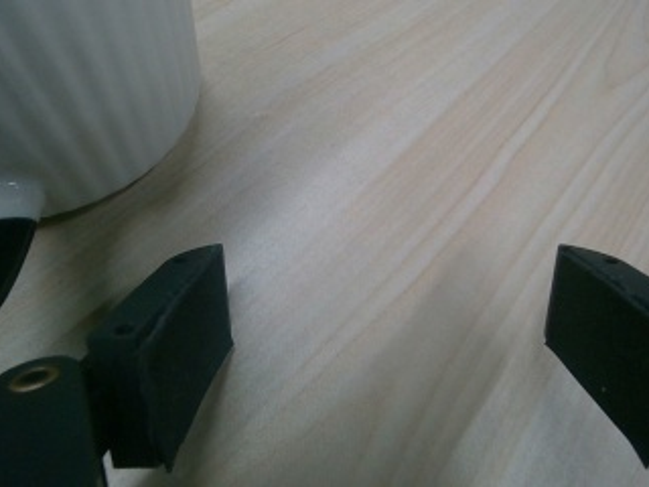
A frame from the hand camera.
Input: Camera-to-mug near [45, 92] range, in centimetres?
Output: roughly 7.8 cm
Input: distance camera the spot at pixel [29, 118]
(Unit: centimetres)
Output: roughly 8.0 cm
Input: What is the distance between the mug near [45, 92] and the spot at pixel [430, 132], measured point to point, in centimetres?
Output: roughly 10.3 cm
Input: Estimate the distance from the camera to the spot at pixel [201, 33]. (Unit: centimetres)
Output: roughly 14.7 cm
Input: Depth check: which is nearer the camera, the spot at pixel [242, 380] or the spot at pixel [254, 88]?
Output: the spot at pixel [242, 380]
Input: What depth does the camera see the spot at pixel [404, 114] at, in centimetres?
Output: roughly 14.1 cm
